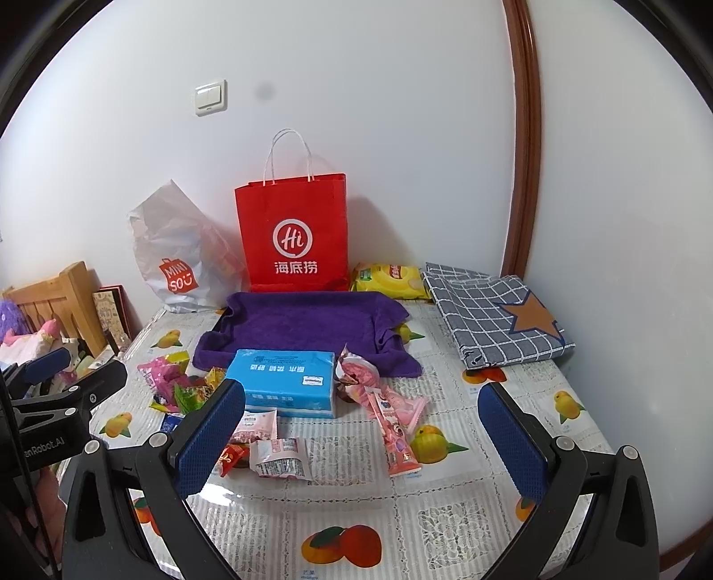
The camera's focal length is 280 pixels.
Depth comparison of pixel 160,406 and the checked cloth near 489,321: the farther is the checked cloth near 489,321.
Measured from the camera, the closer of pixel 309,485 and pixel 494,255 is pixel 309,485.
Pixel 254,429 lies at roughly 31.0cm from the camera.
